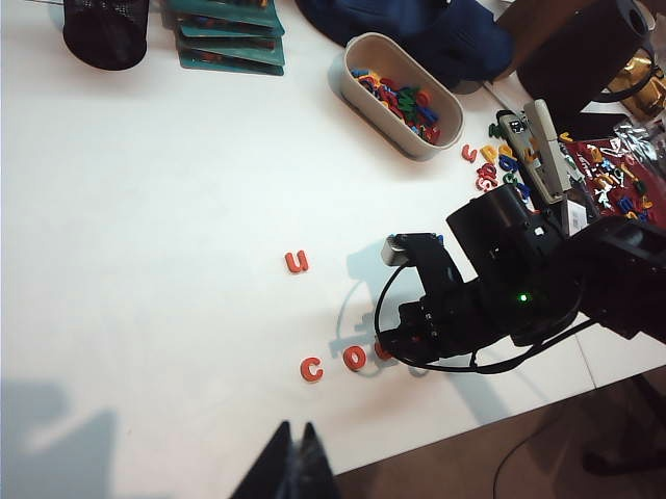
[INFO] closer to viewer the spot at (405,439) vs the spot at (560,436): The spot at (405,439).
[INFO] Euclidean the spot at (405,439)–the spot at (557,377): 0.245 m.
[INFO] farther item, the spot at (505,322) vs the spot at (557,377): The spot at (557,377).
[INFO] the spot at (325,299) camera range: 0.523 m.
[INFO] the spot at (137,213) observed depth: 0.474 m.
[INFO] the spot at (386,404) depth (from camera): 0.505 m.
